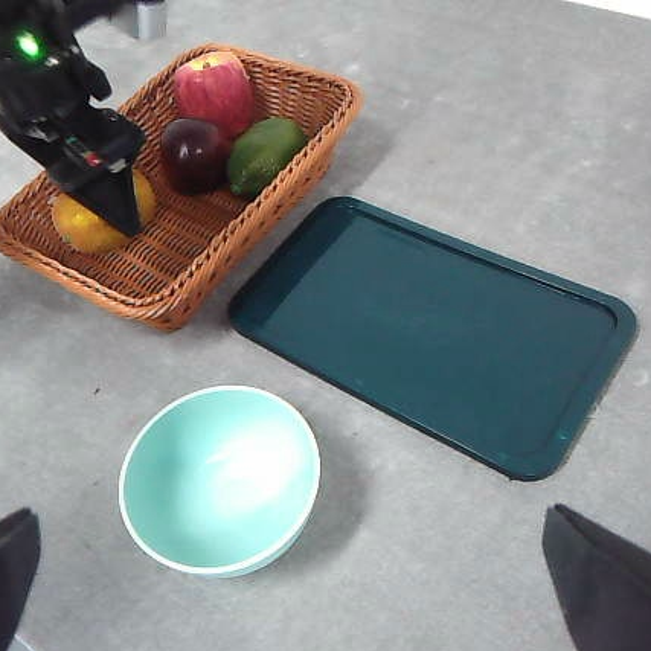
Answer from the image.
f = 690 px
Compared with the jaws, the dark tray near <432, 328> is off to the right.
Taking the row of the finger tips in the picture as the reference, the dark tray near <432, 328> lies above it.
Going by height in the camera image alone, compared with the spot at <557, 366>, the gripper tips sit lower.
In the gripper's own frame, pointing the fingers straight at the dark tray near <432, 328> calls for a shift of 104 mm to the right and 86 mm down.
